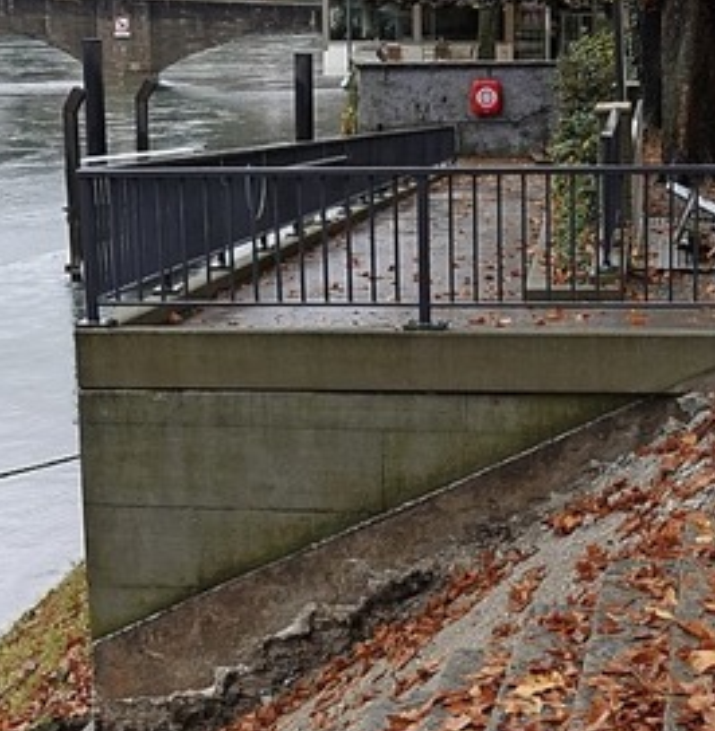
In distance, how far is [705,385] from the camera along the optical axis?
357 inches

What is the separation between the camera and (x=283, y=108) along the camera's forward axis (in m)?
66.3

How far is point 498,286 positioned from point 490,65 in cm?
1646

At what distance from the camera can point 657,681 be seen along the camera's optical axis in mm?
5962

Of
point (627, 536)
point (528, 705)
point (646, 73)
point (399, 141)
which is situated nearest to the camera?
point (528, 705)

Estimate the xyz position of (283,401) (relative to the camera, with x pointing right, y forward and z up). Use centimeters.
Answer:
(-38, 936, -18)

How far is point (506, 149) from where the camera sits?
85.0ft

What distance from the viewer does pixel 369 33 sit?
40.4 metres

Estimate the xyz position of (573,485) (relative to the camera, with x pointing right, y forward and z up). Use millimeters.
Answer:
(1063, 9078, -588)

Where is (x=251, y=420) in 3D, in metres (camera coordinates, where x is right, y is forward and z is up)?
(-0.54, 9.40, -0.28)

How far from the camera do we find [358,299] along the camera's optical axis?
430 inches

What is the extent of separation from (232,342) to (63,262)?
21836 millimetres

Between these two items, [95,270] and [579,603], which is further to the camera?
[95,270]

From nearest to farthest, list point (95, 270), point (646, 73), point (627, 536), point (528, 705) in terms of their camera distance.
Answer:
point (528, 705) < point (627, 536) < point (95, 270) < point (646, 73)

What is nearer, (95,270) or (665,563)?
(665,563)

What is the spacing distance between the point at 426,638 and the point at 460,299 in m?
2.93

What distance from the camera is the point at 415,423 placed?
928cm

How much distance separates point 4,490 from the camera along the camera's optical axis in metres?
17.2

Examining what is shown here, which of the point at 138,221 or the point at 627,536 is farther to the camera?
the point at 138,221

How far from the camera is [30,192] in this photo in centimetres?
4076

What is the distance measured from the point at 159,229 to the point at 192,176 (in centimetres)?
46

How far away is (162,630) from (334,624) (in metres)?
1.05

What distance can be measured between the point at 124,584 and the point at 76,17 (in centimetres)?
6438
